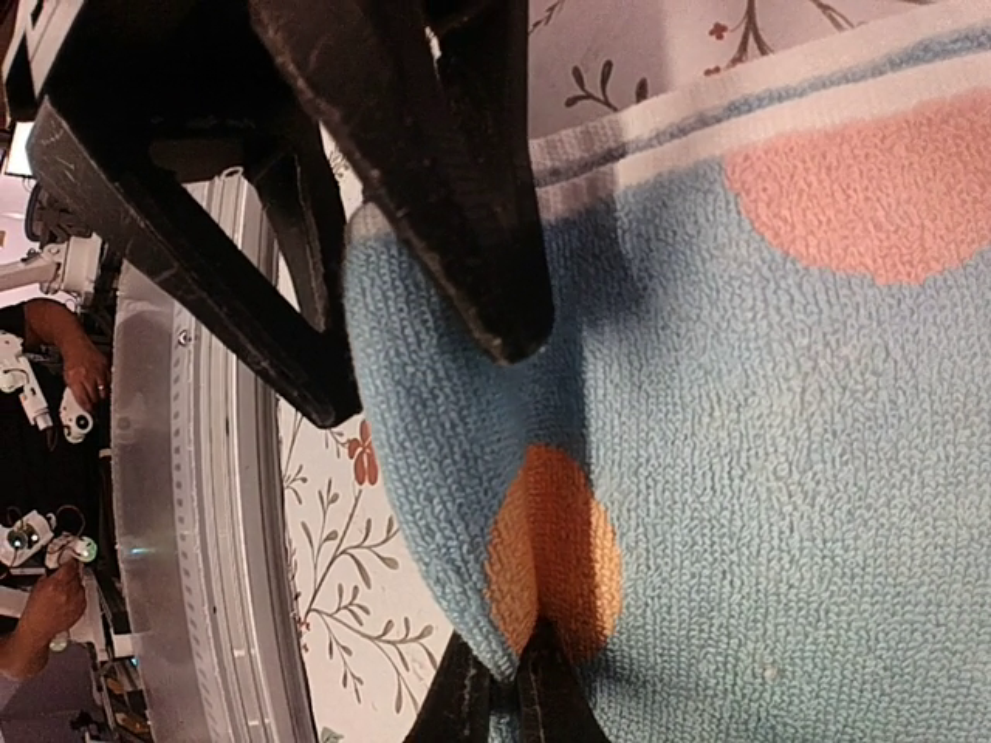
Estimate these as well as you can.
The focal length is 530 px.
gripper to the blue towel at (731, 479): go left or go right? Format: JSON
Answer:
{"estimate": "right"}
